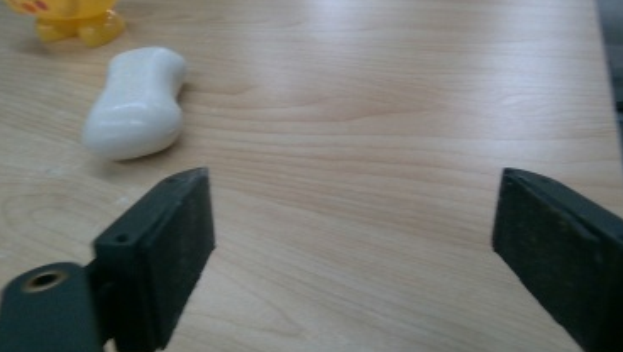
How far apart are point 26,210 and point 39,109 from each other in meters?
0.108

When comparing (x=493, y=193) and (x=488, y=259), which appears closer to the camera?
(x=488, y=259)

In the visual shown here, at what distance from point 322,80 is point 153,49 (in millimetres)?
109

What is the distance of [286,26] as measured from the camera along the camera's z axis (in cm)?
30.4

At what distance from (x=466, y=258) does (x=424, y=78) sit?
0.410 feet

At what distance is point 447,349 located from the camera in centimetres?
11.4

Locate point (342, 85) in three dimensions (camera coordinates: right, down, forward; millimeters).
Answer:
(20, -56, 227)

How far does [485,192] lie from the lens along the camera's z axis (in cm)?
15.4

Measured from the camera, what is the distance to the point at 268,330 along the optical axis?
0.416 ft

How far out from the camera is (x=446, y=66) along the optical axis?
0.742ft

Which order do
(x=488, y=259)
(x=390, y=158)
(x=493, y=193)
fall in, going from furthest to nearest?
(x=390, y=158), (x=493, y=193), (x=488, y=259)

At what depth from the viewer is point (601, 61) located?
205 millimetres

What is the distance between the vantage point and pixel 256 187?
6.93 inches

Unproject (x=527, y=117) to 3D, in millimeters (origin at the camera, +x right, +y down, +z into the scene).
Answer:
(110, -30, 182)

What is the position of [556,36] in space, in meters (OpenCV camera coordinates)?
(0.161, -0.092, 0.232)

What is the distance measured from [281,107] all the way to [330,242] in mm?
102

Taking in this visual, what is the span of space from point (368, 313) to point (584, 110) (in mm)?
153

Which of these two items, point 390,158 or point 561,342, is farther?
point 390,158

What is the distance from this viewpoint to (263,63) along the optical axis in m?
0.262

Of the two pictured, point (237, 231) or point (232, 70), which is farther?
point (232, 70)

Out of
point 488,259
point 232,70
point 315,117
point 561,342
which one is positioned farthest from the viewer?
point 232,70

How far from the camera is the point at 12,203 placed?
0.194m

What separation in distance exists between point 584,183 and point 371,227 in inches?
3.59
